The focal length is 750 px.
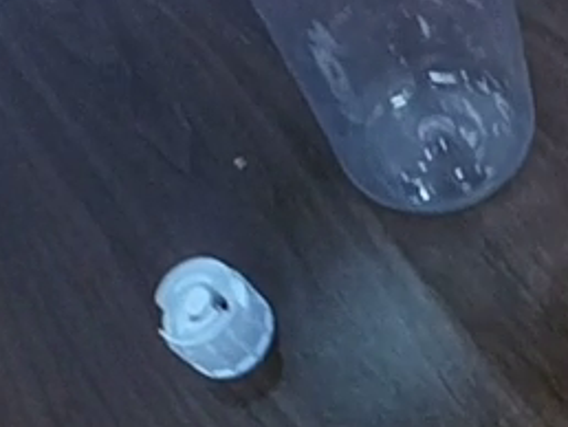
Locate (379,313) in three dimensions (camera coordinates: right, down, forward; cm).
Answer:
(3.0, 3.1, 23.1)

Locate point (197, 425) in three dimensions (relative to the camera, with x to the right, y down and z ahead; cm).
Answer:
(-2.9, 6.8, 23.5)

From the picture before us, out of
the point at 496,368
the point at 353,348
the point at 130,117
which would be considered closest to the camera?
the point at 496,368

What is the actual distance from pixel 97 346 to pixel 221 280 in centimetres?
6.6

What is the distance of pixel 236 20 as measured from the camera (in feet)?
1.126

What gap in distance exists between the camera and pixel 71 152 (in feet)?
1.105

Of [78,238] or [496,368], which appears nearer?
[496,368]

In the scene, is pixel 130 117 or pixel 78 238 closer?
pixel 78 238

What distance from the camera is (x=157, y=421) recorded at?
242mm

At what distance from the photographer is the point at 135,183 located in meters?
0.308

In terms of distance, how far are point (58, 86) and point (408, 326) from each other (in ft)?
0.774

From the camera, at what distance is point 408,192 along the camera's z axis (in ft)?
0.772

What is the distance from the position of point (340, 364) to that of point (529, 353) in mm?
58

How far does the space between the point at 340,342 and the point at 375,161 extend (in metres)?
0.057

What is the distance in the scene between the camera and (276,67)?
31.4 centimetres

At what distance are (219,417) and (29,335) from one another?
0.324 feet

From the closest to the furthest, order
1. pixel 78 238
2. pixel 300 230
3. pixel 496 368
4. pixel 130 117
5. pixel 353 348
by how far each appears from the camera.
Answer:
1. pixel 496 368
2. pixel 353 348
3. pixel 300 230
4. pixel 78 238
5. pixel 130 117

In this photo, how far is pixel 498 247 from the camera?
0.749 feet

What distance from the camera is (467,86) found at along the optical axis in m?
0.200

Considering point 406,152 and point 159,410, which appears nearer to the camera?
point 406,152

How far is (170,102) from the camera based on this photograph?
0.328 meters

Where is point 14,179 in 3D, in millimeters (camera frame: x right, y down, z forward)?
(-130, -19, 346)

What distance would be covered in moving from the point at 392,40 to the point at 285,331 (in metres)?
0.103
